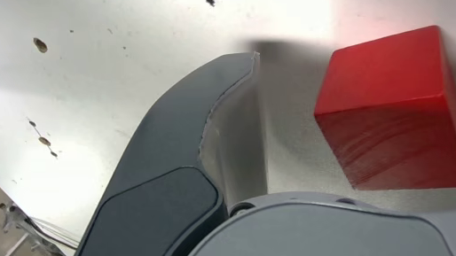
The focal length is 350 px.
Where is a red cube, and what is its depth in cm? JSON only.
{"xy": [389, 118], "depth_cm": 10.1}
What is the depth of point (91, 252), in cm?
6.3
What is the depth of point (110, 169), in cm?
28.0
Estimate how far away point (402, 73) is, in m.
0.106
